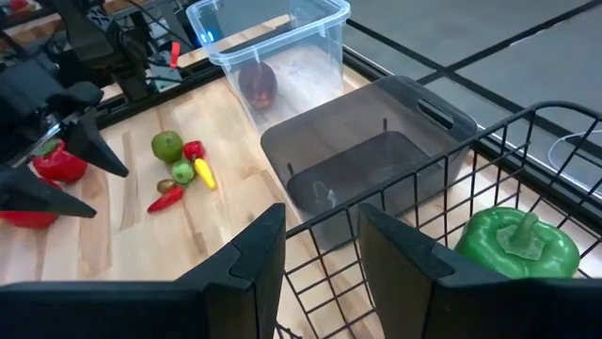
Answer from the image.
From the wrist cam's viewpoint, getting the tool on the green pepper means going down.
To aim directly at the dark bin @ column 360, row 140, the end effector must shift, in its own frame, down.
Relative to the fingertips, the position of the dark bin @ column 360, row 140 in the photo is higher.
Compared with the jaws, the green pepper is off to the right.
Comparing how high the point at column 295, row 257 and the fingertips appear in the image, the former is lower.
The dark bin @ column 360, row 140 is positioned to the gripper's right.
